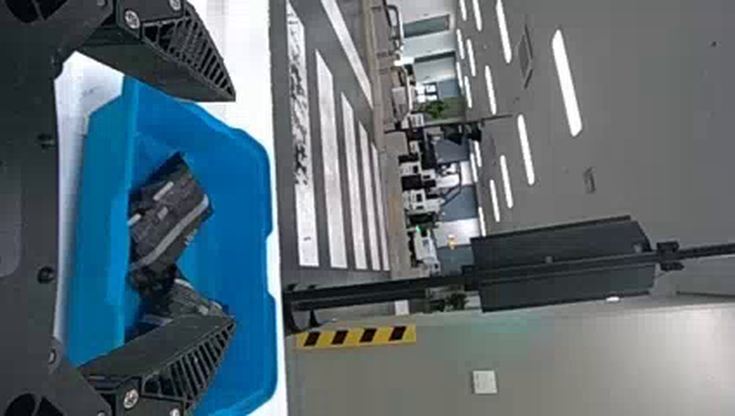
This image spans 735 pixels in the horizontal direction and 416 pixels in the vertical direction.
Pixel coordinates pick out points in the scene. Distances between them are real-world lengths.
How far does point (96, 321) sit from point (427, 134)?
7322 millimetres

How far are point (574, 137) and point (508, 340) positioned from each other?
308.0 centimetres

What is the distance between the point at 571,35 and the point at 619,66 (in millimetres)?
1056

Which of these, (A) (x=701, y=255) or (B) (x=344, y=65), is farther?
(B) (x=344, y=65)

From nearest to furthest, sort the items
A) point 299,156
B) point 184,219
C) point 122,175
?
point 122,175 → point 184,219 → point 299,156

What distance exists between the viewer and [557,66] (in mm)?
4503

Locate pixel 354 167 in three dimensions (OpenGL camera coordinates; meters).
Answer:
(-0.241, 0.500, -4.833)

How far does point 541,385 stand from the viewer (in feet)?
6.984

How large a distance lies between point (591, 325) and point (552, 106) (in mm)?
3575

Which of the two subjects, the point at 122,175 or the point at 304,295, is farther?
the point at 304,295

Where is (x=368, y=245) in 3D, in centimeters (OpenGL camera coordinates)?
(-6.8, -53.0, -512.8)

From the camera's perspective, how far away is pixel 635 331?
207.2cm

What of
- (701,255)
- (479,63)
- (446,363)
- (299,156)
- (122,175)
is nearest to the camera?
(122,175)

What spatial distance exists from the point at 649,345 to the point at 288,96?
2.867 metres

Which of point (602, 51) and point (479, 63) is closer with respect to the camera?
point (602, 51)

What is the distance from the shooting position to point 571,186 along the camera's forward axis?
464.8 centimetres

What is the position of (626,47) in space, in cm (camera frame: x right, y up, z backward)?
(209.8, 131.6, -308.8)

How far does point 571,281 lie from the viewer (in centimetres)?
159.4

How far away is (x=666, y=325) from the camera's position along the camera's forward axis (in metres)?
2.044

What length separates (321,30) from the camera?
13.883 ft

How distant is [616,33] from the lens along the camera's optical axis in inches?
126.60

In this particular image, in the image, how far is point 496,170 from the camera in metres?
7.151

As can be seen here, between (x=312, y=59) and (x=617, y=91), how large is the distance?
2.824 metres
